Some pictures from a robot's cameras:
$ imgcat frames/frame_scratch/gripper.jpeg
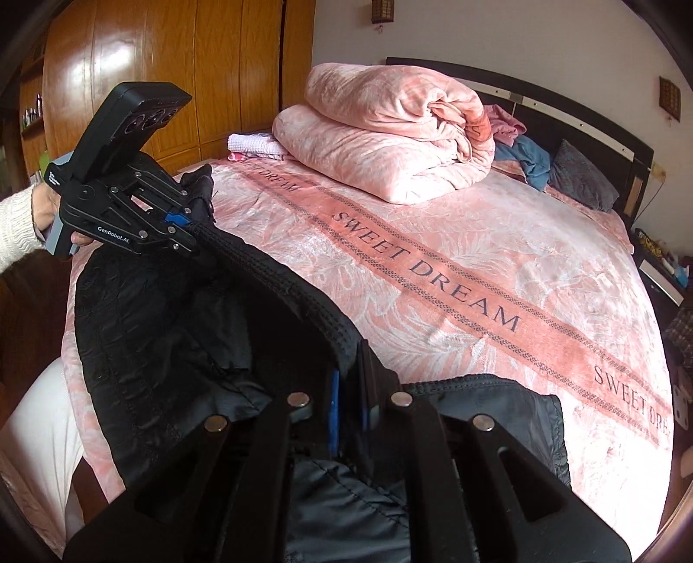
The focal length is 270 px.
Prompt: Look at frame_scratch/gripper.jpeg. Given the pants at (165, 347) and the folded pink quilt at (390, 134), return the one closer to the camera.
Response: The pants.

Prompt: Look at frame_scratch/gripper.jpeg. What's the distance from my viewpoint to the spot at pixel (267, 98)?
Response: 179.3 cm.

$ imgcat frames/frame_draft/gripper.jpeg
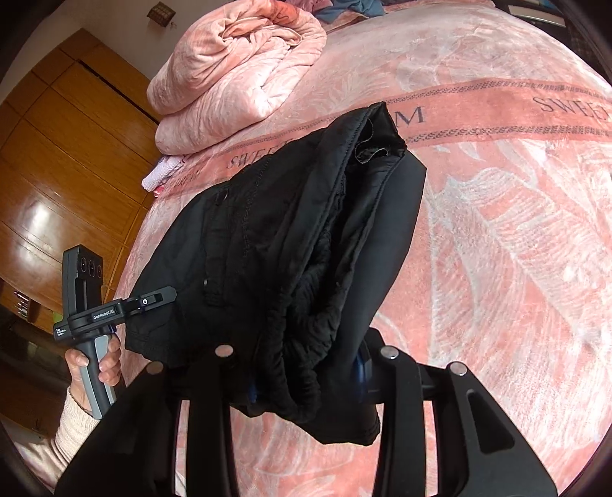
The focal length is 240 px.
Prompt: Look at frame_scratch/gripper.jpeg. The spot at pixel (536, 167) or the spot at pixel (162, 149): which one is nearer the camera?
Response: The spot at pixel (536, 167).

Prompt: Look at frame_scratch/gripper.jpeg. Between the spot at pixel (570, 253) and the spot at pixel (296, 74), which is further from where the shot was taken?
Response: The spot at pixel (296, 74).

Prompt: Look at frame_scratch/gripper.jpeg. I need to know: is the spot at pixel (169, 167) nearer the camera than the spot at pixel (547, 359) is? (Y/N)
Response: N.

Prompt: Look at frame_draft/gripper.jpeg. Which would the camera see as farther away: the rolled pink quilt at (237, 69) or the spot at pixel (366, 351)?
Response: The rolled pink quilt at (237, 69).

